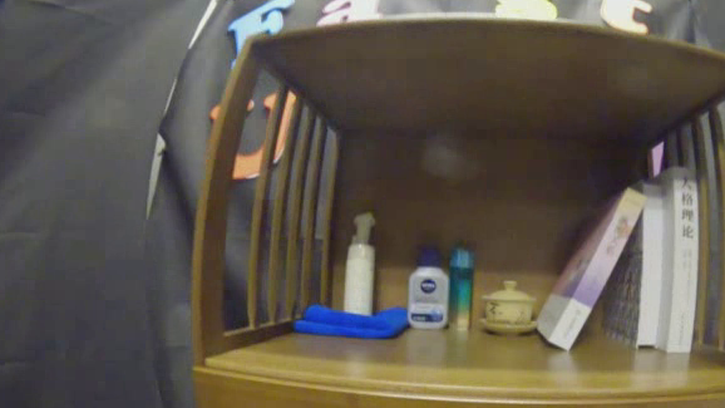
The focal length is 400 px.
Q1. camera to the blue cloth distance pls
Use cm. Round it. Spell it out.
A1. Fifty centimetres.

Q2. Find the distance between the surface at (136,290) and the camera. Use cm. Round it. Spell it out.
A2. One hundred centimetres.

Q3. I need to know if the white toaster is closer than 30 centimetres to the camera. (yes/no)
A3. No white toaster in view.

